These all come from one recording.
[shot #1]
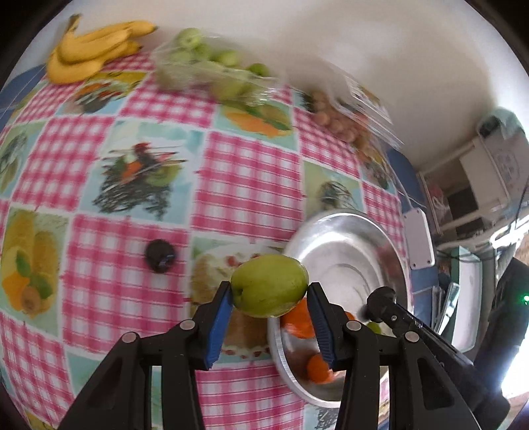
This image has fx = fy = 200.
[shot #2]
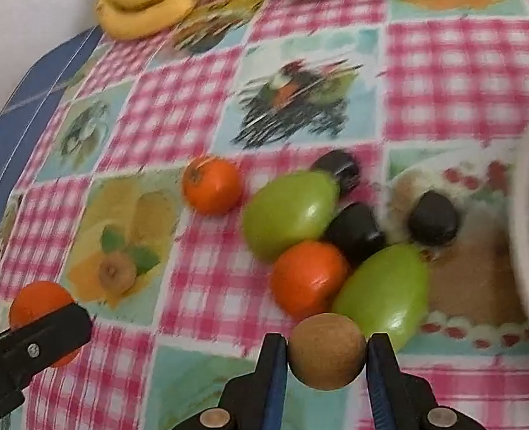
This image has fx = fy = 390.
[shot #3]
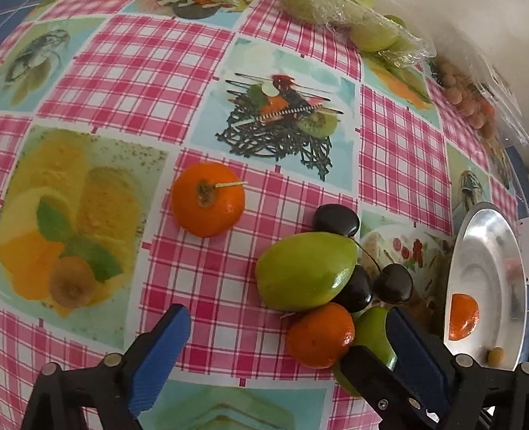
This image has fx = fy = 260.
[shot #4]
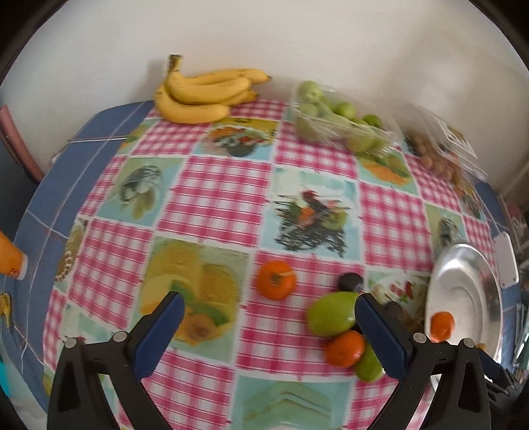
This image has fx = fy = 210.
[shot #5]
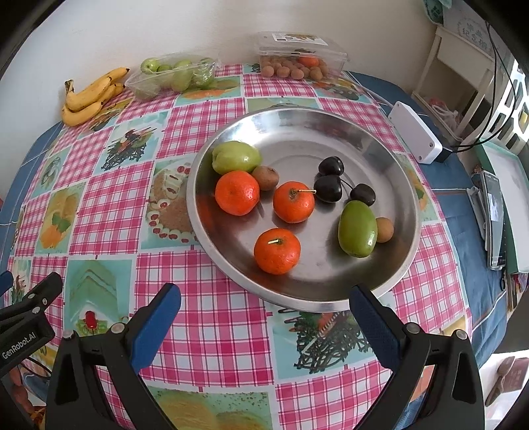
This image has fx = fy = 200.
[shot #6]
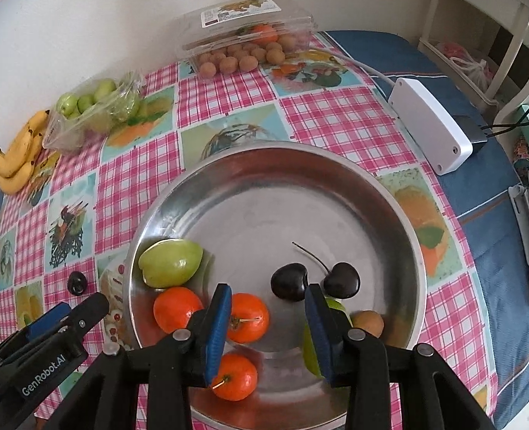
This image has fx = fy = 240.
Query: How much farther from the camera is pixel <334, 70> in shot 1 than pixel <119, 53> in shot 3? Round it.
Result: 11 centimetres.
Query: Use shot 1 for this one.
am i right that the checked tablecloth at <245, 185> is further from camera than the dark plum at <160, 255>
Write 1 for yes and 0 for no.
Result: 1
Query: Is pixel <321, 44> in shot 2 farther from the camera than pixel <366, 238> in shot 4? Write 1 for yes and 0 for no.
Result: 1
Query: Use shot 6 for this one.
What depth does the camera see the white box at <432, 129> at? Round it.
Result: 19 centimetres.
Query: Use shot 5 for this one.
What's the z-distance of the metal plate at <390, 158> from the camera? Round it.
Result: 19 centimetres.
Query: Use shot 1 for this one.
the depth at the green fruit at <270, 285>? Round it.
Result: 10 centimetres.
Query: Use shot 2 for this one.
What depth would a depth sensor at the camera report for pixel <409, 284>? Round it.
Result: 14 centimetres.
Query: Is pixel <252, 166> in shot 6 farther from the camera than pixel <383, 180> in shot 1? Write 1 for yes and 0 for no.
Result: 0
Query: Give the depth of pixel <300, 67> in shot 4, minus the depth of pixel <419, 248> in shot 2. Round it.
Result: 14 centimetres.
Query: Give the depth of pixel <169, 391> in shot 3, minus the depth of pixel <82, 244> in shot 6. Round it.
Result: -11 centimetres.
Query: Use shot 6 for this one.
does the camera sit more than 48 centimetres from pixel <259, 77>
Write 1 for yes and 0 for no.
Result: 0
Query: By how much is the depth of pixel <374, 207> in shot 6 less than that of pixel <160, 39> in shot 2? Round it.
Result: 24 centimetres.
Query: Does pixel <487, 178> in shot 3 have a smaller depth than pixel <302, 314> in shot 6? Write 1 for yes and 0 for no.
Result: 0
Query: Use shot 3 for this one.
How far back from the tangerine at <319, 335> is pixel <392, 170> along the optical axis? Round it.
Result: 8 centimetres.
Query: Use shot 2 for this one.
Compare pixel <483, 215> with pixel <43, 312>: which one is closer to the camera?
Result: Pixel <43, 312>.
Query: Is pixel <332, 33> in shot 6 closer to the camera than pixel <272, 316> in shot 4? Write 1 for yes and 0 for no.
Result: 0
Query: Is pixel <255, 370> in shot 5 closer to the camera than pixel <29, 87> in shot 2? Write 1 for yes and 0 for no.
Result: 1
